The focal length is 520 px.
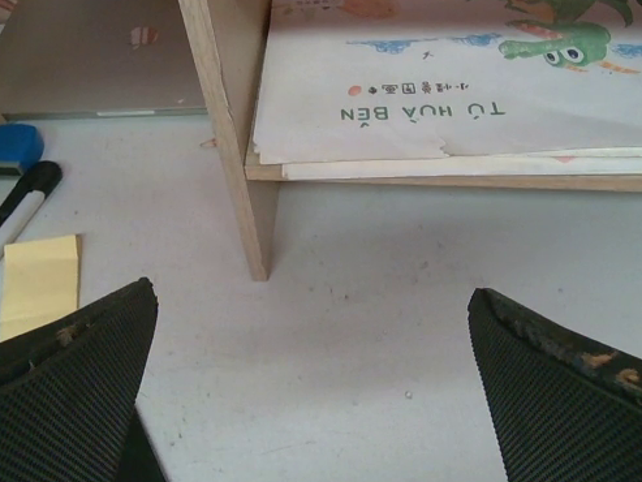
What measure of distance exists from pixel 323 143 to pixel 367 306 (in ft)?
0.463

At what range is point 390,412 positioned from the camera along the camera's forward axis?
0.320m

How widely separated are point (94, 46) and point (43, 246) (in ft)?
0.776

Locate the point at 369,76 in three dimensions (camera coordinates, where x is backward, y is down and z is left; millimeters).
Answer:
(-283, -91, -27)

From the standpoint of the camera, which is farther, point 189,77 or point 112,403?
point 189,77

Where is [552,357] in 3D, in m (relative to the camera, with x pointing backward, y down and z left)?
(-0.099, 0.022, -0.044)

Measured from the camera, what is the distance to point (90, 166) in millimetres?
434

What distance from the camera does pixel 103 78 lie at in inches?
18.85

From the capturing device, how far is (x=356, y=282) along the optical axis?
37.0 centimetres

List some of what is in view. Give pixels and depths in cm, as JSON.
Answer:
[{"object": "picture book", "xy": [490, 48], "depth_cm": 29.1}]

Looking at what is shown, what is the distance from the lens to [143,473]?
11.68 inches

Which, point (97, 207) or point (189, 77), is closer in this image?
point (97, 207)

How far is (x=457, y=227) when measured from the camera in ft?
1.293

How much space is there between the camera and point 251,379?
0.332 metres

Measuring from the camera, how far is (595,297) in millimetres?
360

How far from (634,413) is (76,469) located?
0.100 m

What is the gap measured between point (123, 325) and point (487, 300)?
0.093 meters
